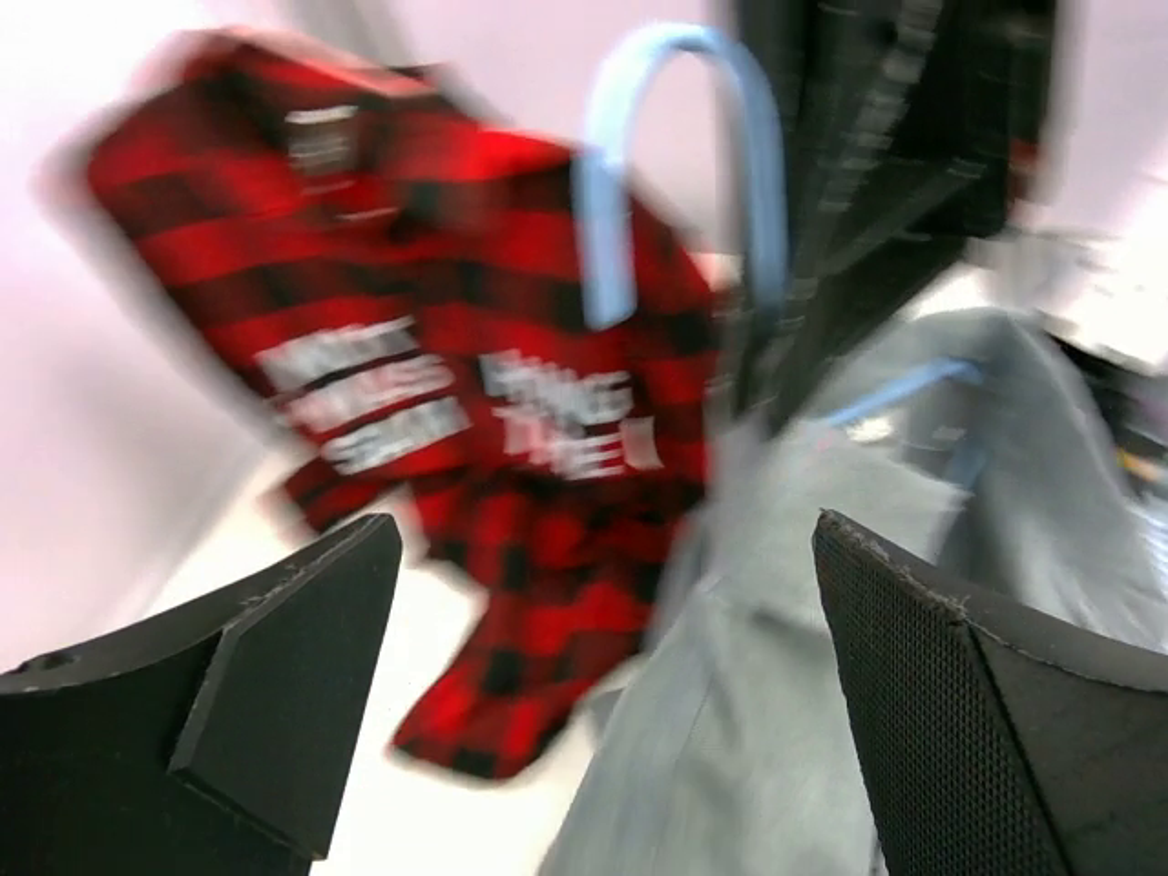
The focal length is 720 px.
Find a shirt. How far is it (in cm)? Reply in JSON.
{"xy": [362, 245], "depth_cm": 45.7}
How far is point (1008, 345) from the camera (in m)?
0.263
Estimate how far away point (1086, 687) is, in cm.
6.4
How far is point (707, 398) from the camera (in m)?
0.487
